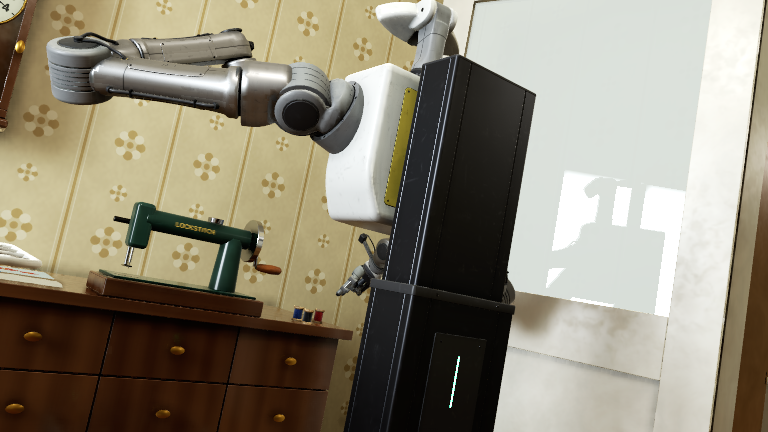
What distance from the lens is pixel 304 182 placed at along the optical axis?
2.370 meters

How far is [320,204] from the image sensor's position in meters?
2.414

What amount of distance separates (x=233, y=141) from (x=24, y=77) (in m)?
0.664

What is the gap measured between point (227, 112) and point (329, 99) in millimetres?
178

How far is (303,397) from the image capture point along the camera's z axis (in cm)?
181.4

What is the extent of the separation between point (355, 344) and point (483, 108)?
1.669 m

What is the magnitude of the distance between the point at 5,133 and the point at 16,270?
0.410 metres

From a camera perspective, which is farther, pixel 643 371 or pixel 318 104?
pixel 643 371

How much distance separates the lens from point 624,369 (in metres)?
1.581

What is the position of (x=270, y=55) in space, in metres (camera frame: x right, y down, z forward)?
(-0.420, -0.594, 2.277)

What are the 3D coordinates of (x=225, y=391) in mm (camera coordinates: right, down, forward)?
(-432, 479, 1680)

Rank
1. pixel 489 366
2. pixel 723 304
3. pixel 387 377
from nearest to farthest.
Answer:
pixel 387 377 < pixel 489 366 < pixel 723 304

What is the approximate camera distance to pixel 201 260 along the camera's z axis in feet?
7.020

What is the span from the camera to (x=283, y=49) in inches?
90.85

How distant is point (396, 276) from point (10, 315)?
94.1 cm

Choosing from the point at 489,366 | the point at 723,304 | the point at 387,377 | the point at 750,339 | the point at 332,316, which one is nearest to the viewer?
the point at 387,377

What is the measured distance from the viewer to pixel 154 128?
2039mm

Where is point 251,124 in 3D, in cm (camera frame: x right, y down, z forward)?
(-23.5, -16.2, 109.3)

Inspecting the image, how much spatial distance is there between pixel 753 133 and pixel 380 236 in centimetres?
141.9

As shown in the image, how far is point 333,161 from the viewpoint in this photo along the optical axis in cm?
113.8

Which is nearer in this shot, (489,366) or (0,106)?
(489,366)

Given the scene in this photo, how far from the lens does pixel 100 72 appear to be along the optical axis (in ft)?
3.410

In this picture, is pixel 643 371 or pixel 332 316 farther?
pixel 332 316
